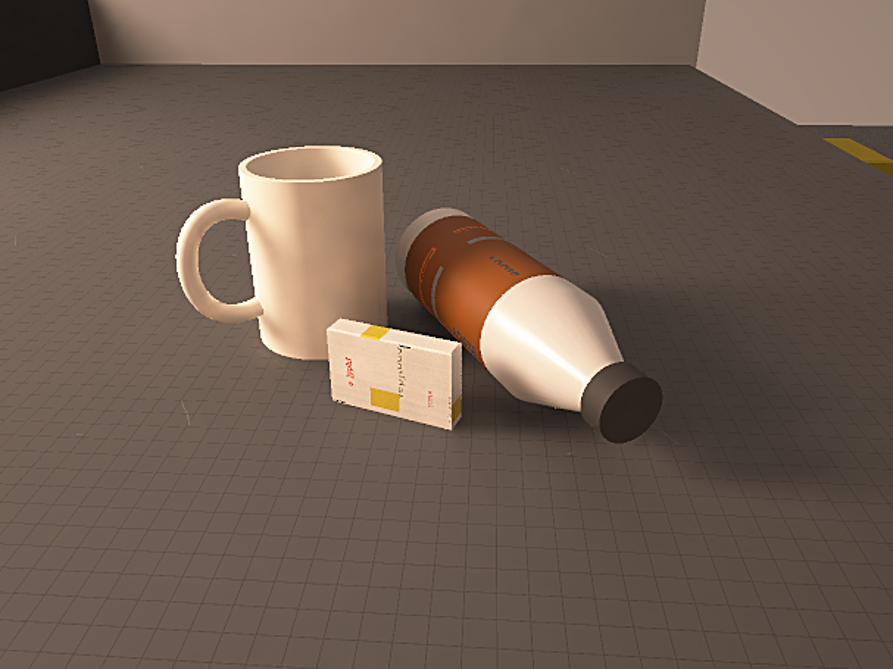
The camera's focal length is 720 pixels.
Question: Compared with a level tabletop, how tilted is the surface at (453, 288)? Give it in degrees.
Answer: 64 deg.

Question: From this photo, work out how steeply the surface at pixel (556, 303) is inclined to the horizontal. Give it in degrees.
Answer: 25 deg.

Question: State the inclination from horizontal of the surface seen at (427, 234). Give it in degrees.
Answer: 38 deg.

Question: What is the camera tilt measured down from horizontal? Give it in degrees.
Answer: 28 deg.

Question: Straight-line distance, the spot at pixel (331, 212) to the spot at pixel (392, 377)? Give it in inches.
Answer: 3.4 inches.

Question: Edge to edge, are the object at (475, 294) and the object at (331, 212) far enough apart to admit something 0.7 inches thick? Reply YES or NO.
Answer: NO.

